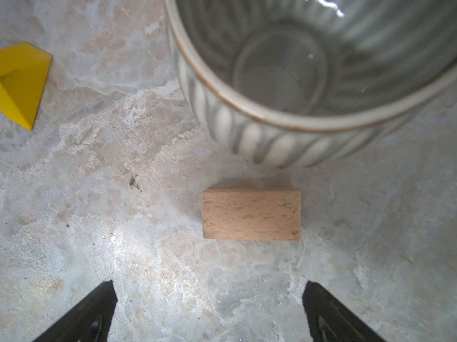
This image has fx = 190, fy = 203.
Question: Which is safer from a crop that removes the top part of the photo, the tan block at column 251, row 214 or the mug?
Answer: The tan block

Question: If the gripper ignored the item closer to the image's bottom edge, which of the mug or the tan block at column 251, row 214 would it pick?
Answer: The mug

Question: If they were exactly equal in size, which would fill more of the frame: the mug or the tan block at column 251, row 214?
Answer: The mug

